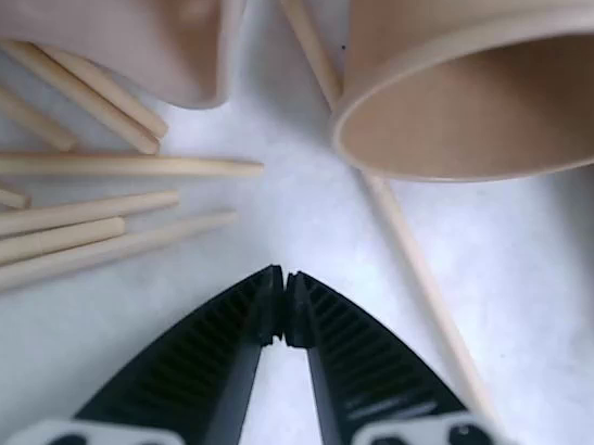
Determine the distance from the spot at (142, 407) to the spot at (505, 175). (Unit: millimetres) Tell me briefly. ~105 mm
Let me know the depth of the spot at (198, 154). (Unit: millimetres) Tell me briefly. Depth: 139 mm.
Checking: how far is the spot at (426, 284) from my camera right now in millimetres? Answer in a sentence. It's roughly 145 mm from the lens.
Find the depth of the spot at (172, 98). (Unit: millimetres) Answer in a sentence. It's about 138 mm away.
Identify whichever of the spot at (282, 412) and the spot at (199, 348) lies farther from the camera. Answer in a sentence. My answer is the spot at (282, 412).
